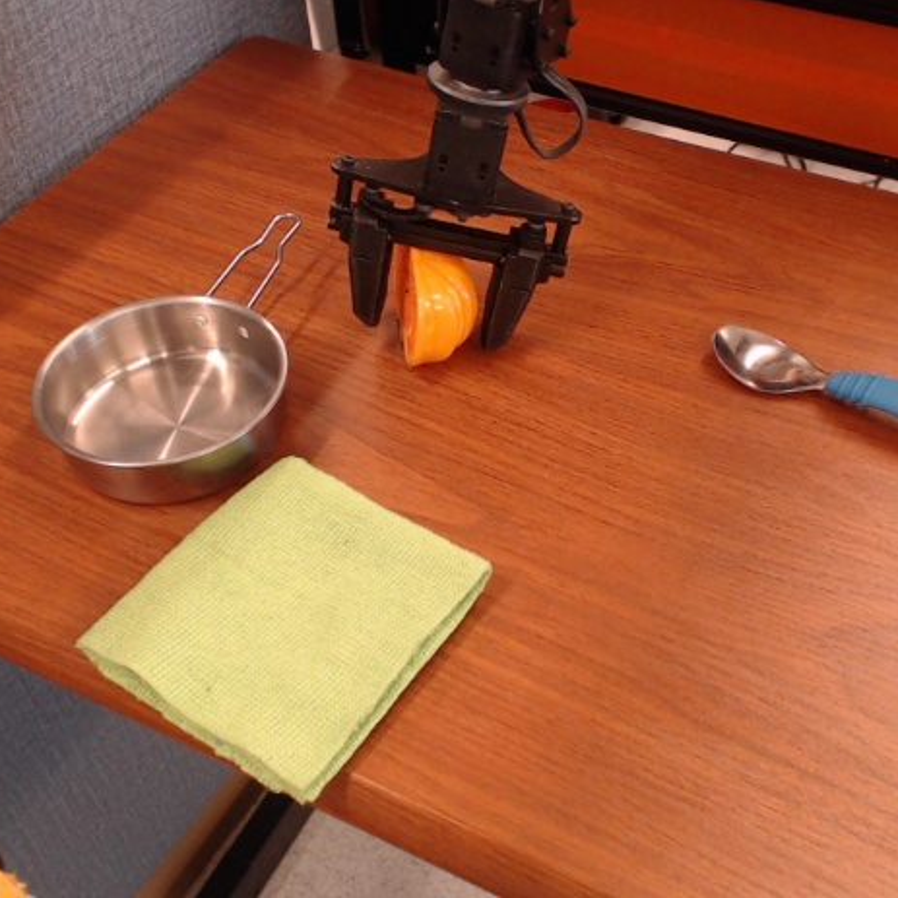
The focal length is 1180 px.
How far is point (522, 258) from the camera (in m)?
0.482
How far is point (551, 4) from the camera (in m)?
0.428
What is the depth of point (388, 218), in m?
0.484
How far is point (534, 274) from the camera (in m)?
0.486
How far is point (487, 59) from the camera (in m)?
0.437
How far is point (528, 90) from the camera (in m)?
0.457
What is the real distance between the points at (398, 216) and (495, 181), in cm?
4.7
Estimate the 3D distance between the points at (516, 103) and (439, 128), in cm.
3.2
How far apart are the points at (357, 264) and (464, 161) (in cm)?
6.3
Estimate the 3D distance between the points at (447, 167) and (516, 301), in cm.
6.4
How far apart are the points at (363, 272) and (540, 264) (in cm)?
7.3
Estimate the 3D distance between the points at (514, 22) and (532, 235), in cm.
9.0
